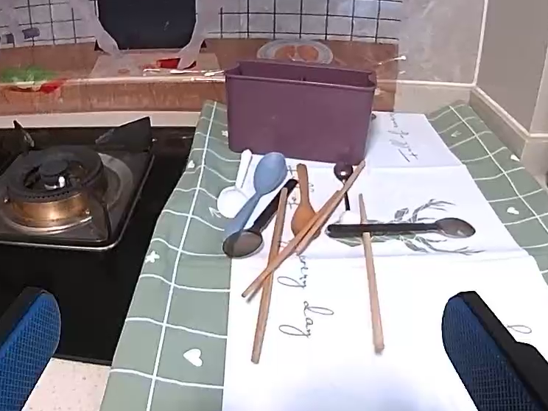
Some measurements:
**If the photo were cut vertically halfway between the dark metal spoon at (454, 228) and the blue spoon at (269, 174), would the dark metal spoon at (454, 228) be on the right or left piece?**
Right

**Suppose the dark metal spoon at (454, 228) is to be moved into the blue spoon at (269, 174)'s column of the photo. Is the needed shift toward the right?**
No

